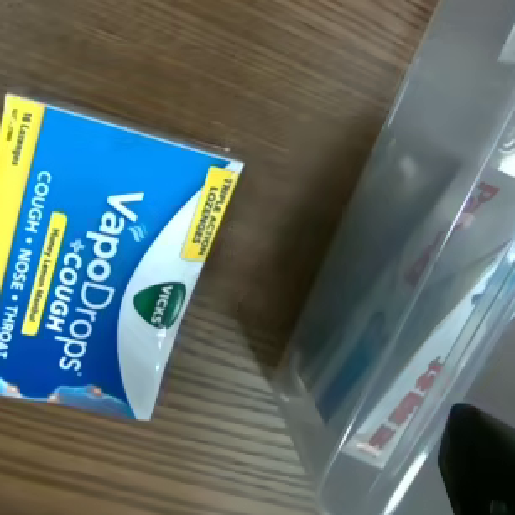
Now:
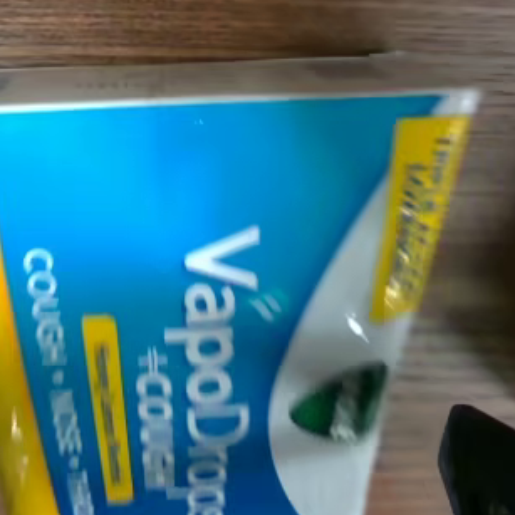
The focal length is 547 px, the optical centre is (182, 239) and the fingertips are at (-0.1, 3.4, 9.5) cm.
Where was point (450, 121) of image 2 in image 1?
[232, 173]
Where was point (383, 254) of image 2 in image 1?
[193, 225]
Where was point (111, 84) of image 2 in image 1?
[101, 115]
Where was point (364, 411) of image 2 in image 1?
[169, 312]
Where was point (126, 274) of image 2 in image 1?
[81, 196]
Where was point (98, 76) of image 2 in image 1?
[93, 112]
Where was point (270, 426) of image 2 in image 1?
[122, 305]
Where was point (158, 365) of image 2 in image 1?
[78, 249]
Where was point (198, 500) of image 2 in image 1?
[70, 350]
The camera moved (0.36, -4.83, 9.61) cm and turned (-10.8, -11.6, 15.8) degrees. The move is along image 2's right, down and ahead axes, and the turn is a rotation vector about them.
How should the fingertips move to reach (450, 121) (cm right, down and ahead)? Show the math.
In image 1: (232, 173)
Lens distortion: small
Corrected for the turn = (232, 173) rotated by (10.8, 11.6, -15.8) degrees = (314, 33)
Shift in x = 314 − 450 = -136 px
Pixels from centre = 314 − 182 = 132 px
Depth = (focal length × move right − pixels from centre × move ahead) ÷ shift = (547 × 0.36 − 132 × 9.61) ÷ (-136) = (196.92 − 1268.52) ÷ (-136) = -1071.6 ÷ (-136) = 7.9 cm
Right of the camera = (x − centre x) × depth ÷ focal length = (450 − 182) × 7.9 ÷ 547 = 3.9 cm
Down from the camera = (y − centre y) × depth ÷ focal length = (121 − 239) × 7.9 ÷ 547 = -1.7 cm
Offset = (right, down, depth) − fingertips = (3.9, -1.7, 7.9) − (-0.1, 3.4, 9.5) = (4.0, -5.1, -1.6) cm
Between the fingers? no
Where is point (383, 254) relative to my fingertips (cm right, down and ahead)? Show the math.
In image 1: (193, 225)
Lens distortion: small
Corrected for the turn = (193, 225) rotated by (10.8, 11.6, -15.8) degrees = (287, 101)
Shift in y = 101 − 254 = -153 px
Pixels from centre = 101 − 239 = -138 px
Depth = (focal length × move down − pixels from centre × move ahead) ÷ shift = (547 × (-4.83) − (-138) × 9.61) ÷ (-153) = (-2642.01 − (-1326.18)) ÷ (-153) = -1315.83 ÷ (-153) = 8.6 cm
Right of the camera = (x − centre x) × depth ÷ focal length = (383 − 182) × 8.6 ÷ 547 = 3.2 cm
Down from the camera = (y − centre y) × depth ÷ focal length = (254 − 239) × 8.6 ÷ 547 = 0.2 cm
Offset = (right, down, depth) − fingertips = (3.2, 0.2, 8.6) − (-0.1, 3.4, 9.5) = (3.3, -3.2, -0.9) cm
Between the fingers? no
